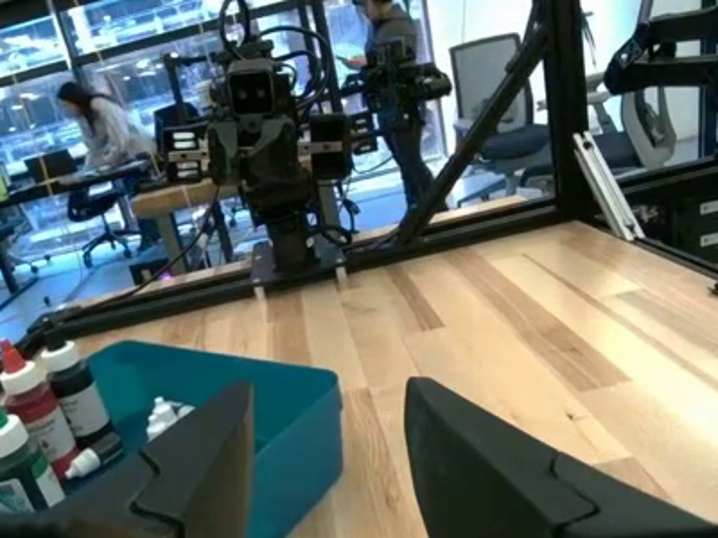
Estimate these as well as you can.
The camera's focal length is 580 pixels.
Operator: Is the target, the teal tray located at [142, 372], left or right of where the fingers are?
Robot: left
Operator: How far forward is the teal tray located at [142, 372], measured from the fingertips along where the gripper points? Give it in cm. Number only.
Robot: 37.8
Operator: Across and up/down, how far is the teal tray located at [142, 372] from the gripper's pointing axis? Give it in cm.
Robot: left by 13.6; down by 18.0
